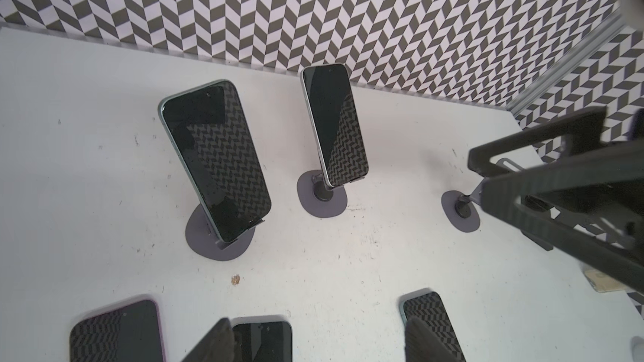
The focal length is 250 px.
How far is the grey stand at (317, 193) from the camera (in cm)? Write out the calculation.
Actual span ≈ 8.6 cm
Edges: (298, 179), (342, 212)
Span in the image = √((342 − 298)² + (212 − 179)²) = 55 px
Distance from the camera = focal length × actual span ÷ span in the image = 250 × 8.6 ÷ 55 = 39.1 cm
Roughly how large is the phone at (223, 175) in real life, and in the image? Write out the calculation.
Actual span ≈ 15.0 cm
Edges: (193, 89), (243, 233)
Span in the image = √((243 − 193)² + (233 − 89)²) = 152 px
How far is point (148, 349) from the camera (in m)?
0.247
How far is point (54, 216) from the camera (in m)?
0.283
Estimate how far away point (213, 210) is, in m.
0.256
